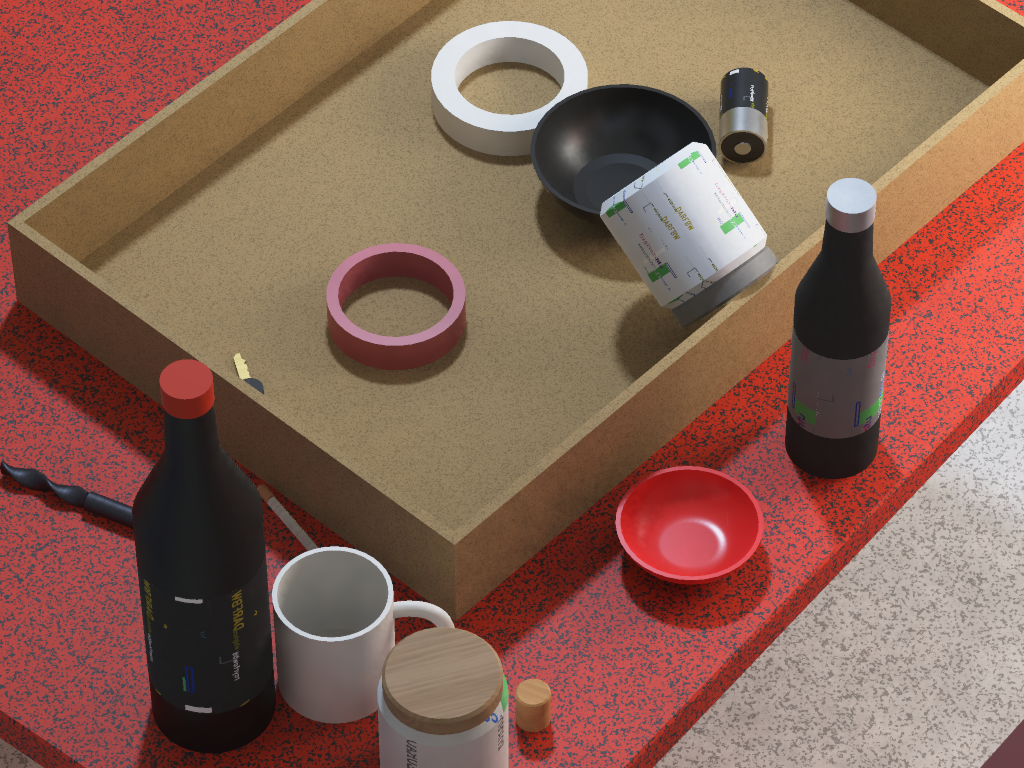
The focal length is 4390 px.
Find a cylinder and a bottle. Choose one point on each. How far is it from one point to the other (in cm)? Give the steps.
Cylinder: pixel (533, 705), depth ≈ 265.8 cm
Bottle: pixel (839, 343), depth ≈ 271.4 cm
Difference in the image plane ≈ 29.0 cm
Depth difference = 271.4 − 265.8 = 5.6 cm
Straight-line distance = √(difference in the image plane² + depth difference²) = √(29.0² + 5.6²) = 29.5 cm
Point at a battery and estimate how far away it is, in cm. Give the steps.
Position in the image: (743, 115)
Edges: (741, 163), (745, 68)
Apparent span = √((745 − 741)² + (163 − 68)²) = 95 px
Real span ≈ 6.8 cm
Depth = focal length × real span / apparent span = 4390 × 6.8 / 95 = 314.2 cm
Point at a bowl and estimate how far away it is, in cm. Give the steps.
Position in the image: (610, 143)
Edges: (545, 188), (682, 100)
Apparent span = √((682 − 545)² + (188 − 100)²) = 163 px
Real span ≈ 11.5 cm
Depth = focal length × real span / apparent span = 4390 × 11.5 / 163 = 309.7 cm
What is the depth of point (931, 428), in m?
2.840
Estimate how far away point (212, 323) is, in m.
2.897
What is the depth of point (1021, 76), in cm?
295.2
